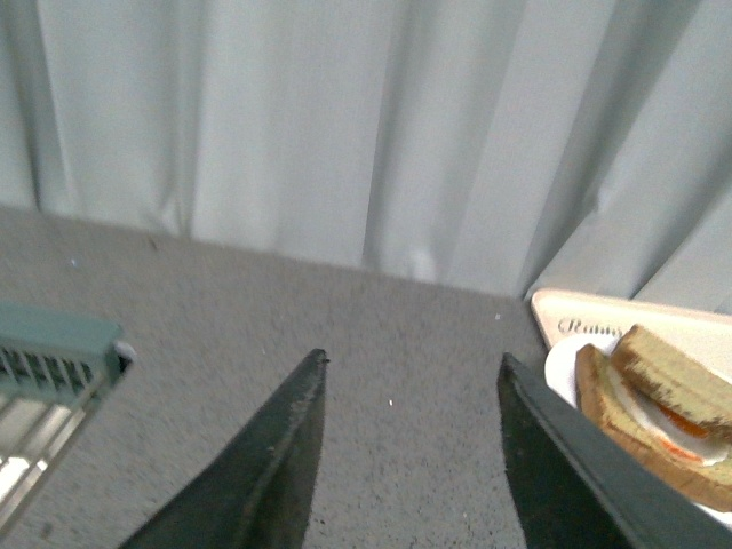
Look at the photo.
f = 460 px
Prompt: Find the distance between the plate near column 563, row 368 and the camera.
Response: about 45.5 cm

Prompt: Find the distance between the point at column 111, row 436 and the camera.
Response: about 33.0 cm

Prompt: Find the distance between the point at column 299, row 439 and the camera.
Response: about 7.5 cm

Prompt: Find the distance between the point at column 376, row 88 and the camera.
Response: about 43.2 cm

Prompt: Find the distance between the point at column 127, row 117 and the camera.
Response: about 46.7 cm

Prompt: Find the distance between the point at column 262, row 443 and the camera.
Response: about 7.1 cm

